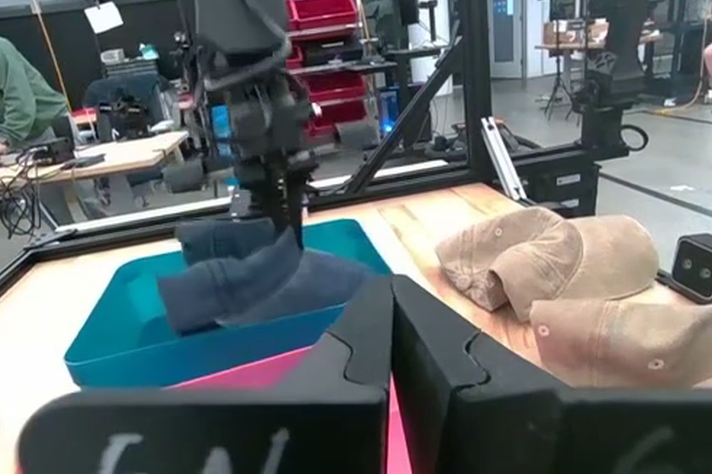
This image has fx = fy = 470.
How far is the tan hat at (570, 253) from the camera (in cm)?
41.6
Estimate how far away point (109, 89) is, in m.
2.633
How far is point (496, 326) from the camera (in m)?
0.401
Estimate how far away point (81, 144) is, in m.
2.402
